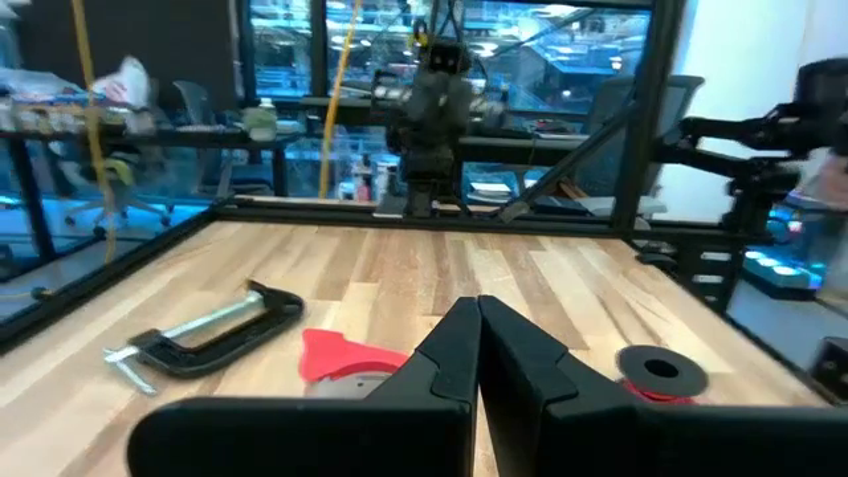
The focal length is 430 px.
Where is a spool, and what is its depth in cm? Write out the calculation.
Position in the image: (667, 379)
Edge pixels: (623, 374), (705, 374)
Span in pixels = 705 - 623 = 82 px
Real span ~ 6.5 cm
Distance = focal length * real span / span in pixels = 430 * 6.5 / 82 = 34.1 cm
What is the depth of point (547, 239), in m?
0.749
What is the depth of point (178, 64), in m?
3.127
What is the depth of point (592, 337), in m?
0.453
